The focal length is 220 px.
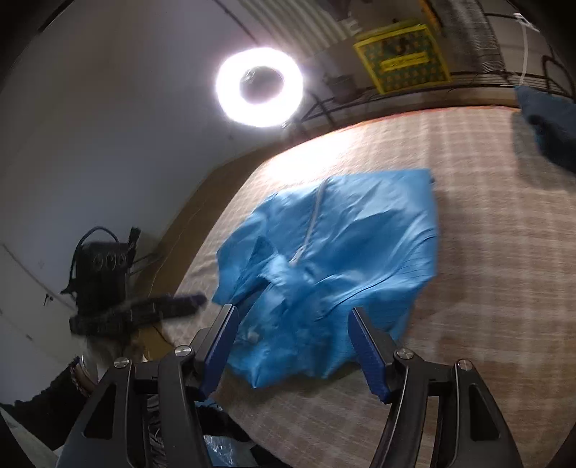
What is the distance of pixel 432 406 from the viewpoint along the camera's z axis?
0.11 m

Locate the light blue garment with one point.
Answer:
(360, 245)

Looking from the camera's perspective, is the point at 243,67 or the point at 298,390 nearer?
the point at 298,390

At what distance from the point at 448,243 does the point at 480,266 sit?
45 mm

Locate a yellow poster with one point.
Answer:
(400, 61)

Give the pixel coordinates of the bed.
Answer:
[485,288]

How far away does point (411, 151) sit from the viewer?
0.30 m

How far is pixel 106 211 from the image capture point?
1766 millimetres

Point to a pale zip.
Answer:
[313, 223]

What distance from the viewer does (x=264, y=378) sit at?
0.19m

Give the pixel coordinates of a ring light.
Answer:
(259, 88)

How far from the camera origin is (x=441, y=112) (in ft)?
1.03

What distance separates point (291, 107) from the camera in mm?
654

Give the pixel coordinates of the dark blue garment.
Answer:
(550, 122)

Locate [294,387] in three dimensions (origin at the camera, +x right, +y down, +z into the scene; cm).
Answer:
(0.4, 14.5, 20.0)

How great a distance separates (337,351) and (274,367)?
65mm

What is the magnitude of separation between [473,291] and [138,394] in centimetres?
23.8

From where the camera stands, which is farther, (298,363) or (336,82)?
(336,82)

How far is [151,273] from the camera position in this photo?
1962 millimetres

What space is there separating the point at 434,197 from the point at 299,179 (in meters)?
0.29

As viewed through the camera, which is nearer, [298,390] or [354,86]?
[298,390]

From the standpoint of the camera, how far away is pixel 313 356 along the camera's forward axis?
196mm

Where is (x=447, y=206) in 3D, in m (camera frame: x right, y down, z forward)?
(0.185, -0.049, 0.210)
